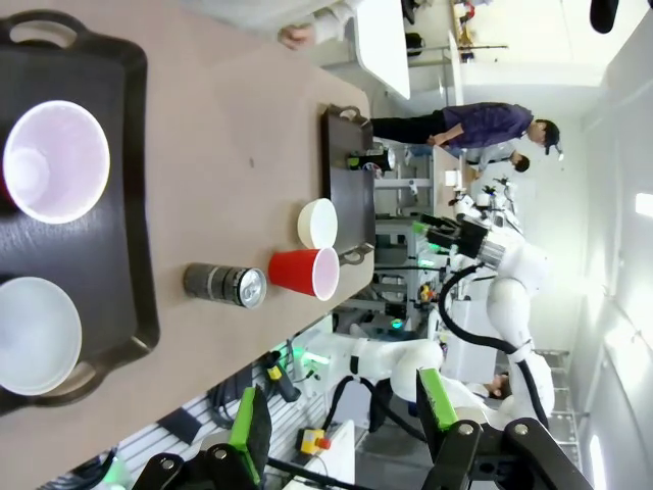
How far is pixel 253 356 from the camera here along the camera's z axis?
2.433 feet

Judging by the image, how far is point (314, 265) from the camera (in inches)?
27.84

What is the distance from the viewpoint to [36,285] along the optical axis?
0.312 meters

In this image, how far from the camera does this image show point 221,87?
594 millimetres

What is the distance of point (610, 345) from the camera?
331.1 centimetres

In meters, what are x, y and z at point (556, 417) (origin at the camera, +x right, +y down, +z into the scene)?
(3.364, 2.315, 4.109)

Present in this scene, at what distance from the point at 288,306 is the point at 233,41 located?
58.2 centimetres

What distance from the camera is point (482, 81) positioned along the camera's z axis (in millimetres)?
4412

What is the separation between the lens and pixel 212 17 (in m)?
0.531

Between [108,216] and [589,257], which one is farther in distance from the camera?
[589,257]

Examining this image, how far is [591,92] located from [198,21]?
5.337 meters

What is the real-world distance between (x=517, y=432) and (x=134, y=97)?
1.651 feet

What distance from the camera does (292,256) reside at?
74.5 cm

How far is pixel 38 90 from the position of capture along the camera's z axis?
0.287 m

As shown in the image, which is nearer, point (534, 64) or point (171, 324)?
point (171, 324)

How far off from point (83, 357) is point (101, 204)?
0.643ft

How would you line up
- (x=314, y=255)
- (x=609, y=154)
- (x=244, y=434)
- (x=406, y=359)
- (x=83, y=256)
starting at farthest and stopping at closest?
(x=609, y=154)
(x=406, y=359)
(x=314, y=255)
(x=83, y=256)
(x=244, y=434)

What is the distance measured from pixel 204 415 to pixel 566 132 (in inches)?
224.13

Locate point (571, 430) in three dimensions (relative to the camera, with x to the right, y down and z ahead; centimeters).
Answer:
(345.3, 241.3, 378.9)

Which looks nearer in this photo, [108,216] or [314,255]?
[108,216]

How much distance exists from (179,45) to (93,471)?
2.349 feet

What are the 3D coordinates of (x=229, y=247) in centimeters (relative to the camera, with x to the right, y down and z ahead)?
(-16.4, -1.0, 66.7)

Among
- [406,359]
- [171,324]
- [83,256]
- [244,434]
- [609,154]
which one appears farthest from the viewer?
[609,154]
